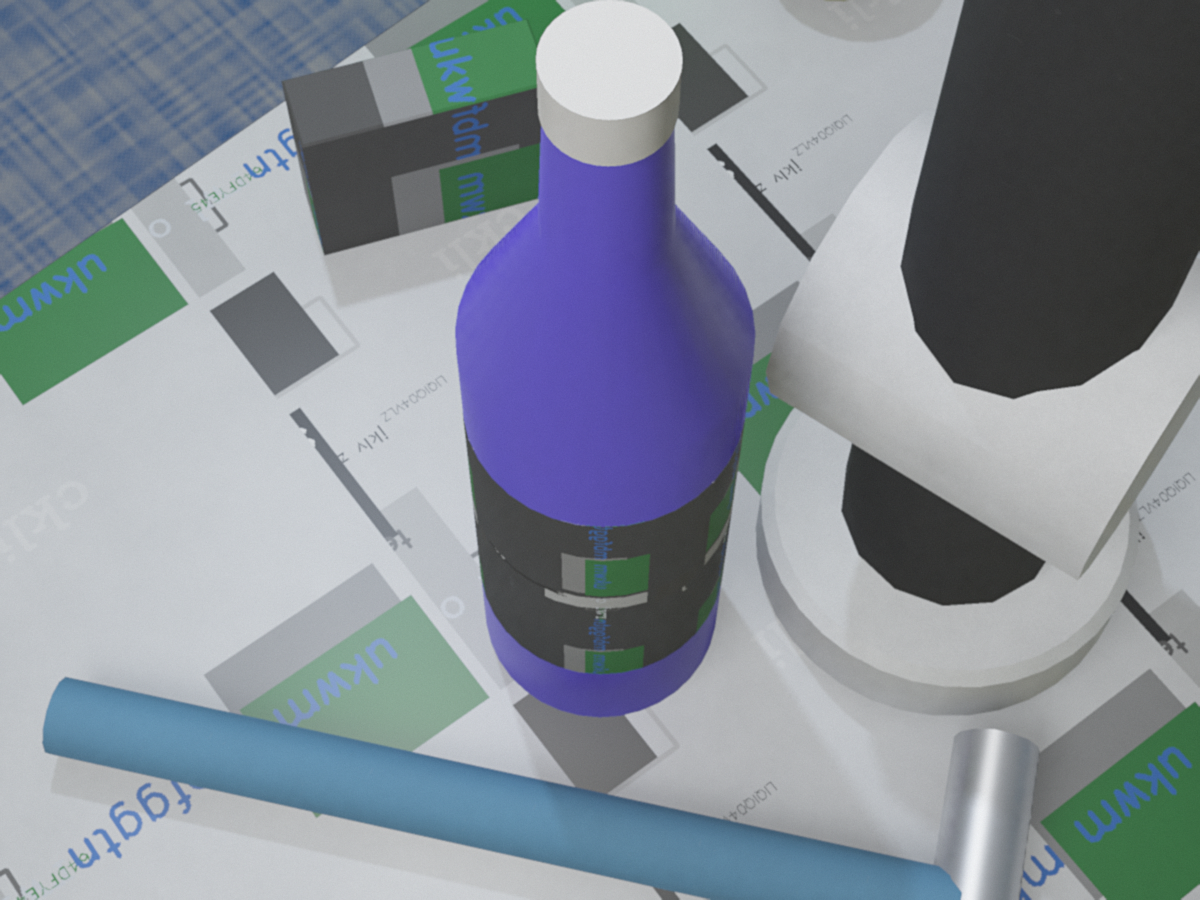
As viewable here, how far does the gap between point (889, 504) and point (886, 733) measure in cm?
9.3

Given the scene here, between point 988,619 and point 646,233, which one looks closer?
point 646,233

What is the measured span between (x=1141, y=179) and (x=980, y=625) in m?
0.240

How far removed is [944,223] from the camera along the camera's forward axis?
52.4 centimetres

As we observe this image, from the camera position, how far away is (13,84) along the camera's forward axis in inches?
32.03

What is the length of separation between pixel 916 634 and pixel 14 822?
0.945ft

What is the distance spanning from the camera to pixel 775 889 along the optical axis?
0.660 m

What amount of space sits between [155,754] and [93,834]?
3.7cm

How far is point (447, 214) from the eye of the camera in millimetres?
783

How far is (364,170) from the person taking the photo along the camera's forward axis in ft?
2.438

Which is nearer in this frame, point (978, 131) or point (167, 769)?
point (978, 131)

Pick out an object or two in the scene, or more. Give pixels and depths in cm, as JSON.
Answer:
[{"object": "bottle", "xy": [604, 387], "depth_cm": 52.4}]

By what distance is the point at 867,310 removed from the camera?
574 mm

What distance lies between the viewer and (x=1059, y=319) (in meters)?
0.527

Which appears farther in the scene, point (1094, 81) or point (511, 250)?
point (511, 250)

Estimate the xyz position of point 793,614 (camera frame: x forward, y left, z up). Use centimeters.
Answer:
(70.0, -6.1, -5.2)

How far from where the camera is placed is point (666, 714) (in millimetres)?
708

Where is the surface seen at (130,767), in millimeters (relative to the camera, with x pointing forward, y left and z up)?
(683, 145, -98)
